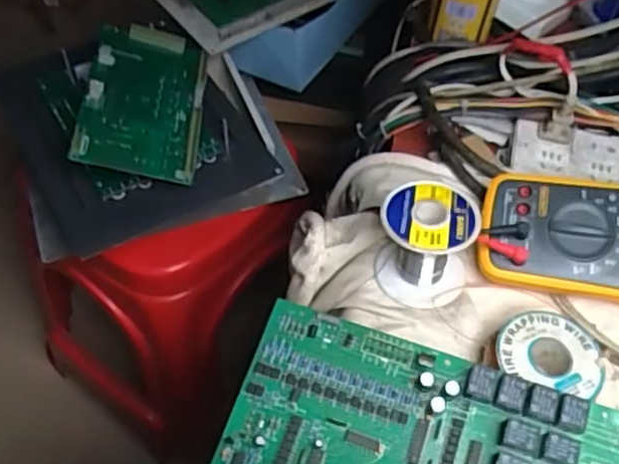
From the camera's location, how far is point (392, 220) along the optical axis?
0.43 metres

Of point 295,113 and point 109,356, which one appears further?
point 109,356

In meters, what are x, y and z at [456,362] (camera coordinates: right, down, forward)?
(0.090, 0.079, 0.399)

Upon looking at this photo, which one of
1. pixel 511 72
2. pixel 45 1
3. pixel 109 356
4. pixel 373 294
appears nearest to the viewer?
pixel 373 294

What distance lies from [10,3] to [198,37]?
101.4cm

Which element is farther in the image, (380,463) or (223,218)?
(223,218)

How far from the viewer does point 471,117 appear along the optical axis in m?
0.59

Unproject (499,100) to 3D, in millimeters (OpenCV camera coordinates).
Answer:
(168, -116, 580)

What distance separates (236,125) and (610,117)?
15.55 inches

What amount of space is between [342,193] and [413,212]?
0.17 m

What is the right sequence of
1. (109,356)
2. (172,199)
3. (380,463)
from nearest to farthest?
(380,463)
(172,199)
(109,356)

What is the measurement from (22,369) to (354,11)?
0.81 meters

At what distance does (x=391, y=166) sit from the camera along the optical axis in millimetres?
543

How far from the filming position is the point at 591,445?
1.225 feet

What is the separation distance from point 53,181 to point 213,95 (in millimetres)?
207

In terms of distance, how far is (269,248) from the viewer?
80.3cm

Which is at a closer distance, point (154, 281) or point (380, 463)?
point (380, 463)

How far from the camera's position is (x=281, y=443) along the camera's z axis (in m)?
0.39

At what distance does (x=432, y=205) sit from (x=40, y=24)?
1431 millimetres

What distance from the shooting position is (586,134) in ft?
1.85

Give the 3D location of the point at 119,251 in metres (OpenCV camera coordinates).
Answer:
(-0.206, 0.021, 0.723)

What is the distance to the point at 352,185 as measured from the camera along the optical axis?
1.875ft

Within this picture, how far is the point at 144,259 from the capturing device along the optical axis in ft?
2.38
